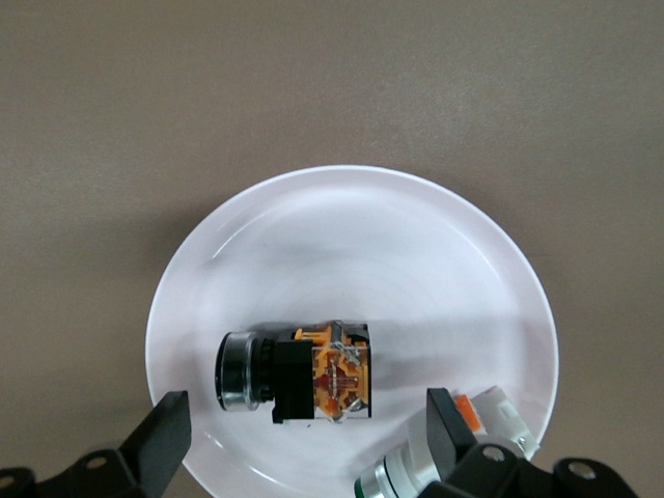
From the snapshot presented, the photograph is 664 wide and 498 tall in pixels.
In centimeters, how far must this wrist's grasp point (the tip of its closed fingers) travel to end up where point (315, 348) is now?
2.1

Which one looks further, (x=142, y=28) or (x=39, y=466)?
(x=39, y=466)

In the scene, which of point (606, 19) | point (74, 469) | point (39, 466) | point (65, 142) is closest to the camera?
point (74, 469)

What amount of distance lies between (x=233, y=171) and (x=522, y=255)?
0.133 metres

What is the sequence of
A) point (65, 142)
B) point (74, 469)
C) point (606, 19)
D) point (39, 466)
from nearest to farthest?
point (74, 469)
point (606, 19)
point (65, 142)
point (39, 466)

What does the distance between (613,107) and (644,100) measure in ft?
0.042

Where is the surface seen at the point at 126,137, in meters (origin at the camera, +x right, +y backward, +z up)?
(-0.097, -0.186, 0.053)

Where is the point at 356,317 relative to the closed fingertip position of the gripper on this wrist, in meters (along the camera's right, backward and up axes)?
(0.021, -0.029, 0.027)

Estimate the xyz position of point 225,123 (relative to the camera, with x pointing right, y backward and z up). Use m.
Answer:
(-0.050, -0.182, 0.058)

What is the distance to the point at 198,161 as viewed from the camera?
0.611 ft

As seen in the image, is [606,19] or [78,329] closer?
[606,19]

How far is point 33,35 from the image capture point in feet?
0.590

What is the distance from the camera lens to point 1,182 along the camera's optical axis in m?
0.193

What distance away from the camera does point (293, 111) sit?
0.590 feet

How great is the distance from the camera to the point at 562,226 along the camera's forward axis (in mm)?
183

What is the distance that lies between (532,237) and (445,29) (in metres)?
0.100

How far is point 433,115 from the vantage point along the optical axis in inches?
6.96

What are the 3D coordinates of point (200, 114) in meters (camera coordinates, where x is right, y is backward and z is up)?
(-0.061, -0.182, 0.062)

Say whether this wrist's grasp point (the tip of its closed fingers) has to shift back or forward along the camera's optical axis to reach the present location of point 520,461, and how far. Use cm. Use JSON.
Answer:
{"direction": "back", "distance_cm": 6.2}

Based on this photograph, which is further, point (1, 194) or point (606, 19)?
point (1, 194)

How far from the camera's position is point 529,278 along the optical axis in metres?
0.173

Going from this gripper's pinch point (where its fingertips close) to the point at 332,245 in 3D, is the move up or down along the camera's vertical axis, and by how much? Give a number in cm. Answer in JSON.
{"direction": "up", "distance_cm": 6.2}

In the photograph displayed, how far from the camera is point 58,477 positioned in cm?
10.4

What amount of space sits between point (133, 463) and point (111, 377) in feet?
0.378

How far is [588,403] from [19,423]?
298 millimetres

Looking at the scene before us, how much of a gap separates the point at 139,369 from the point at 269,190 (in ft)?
0.392

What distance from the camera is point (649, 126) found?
0.566ft
